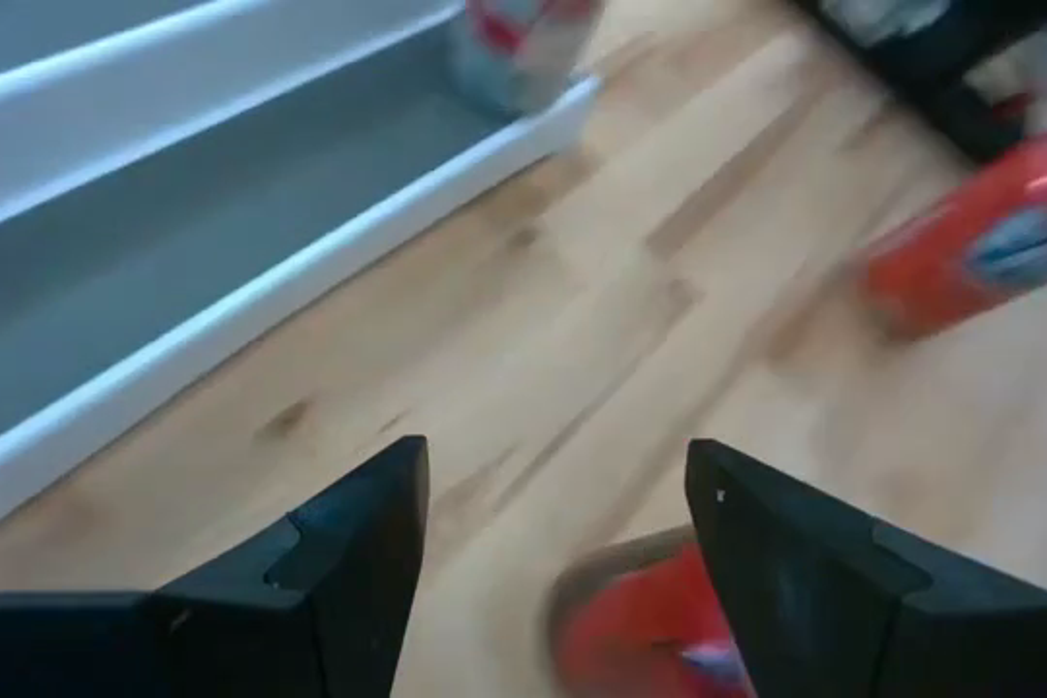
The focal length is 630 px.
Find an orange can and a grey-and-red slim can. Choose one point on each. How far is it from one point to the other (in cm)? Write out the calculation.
Orange can: at (1020, 229), depth ≈ 28.7 cm
Grey-and-red slim can: at (520, 37), depth ≈ 24.9 cm
Offset in the image plane ≈ 24.3 cm
Depth offset = 28.7 − 24.9 = 3.8 cm
Total distance = √(offset in the image plane² + depth offset²) = √(24.3² + 3.8²) = 24.6 cm
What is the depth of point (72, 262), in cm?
20.8
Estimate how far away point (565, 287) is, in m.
0.310
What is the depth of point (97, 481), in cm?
21.8
